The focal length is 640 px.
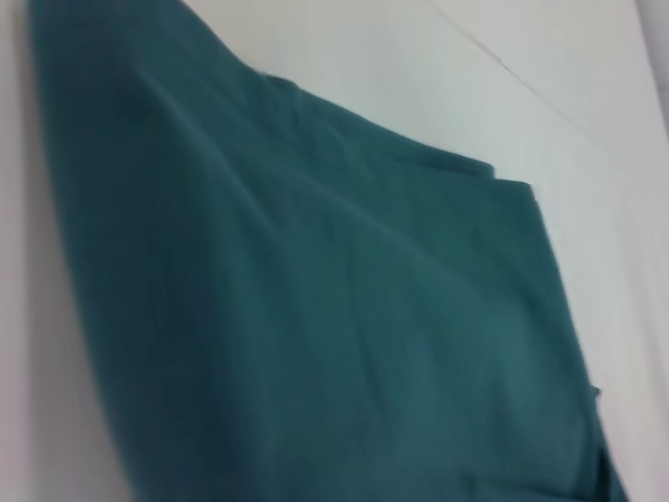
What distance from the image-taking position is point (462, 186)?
0.342m

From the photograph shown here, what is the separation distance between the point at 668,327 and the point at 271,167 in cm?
48.5

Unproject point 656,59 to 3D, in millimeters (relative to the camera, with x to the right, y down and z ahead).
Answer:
(429, -256, 838)

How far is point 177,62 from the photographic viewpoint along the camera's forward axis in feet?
0.715

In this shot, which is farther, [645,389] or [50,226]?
[645,389]

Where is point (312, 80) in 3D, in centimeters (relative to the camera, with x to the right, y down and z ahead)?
(-0.7, -7.7, 28.0)

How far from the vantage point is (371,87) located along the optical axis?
31.6 cm

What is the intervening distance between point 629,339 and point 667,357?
0.086 metres

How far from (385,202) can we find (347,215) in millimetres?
36

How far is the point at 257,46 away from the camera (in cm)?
25.9

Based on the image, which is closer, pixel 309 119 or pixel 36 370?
pixel 36 370

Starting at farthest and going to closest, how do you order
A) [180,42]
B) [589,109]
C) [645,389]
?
[589,109]
[645,389]
[180,42]

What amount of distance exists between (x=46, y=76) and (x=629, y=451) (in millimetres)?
423

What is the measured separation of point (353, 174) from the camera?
279 millimetres

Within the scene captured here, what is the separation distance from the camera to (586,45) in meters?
0.627

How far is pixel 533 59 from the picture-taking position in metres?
0.504

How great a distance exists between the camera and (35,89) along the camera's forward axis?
17.9cm

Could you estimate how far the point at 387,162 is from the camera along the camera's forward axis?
0.301 m

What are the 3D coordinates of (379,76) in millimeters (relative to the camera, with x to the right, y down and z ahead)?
(26, -91, 324)

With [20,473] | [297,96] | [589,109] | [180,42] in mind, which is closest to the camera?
[20,473]

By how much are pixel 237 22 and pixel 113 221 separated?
11.3cm

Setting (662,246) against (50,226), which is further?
(662,246)

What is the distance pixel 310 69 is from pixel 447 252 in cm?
11.0
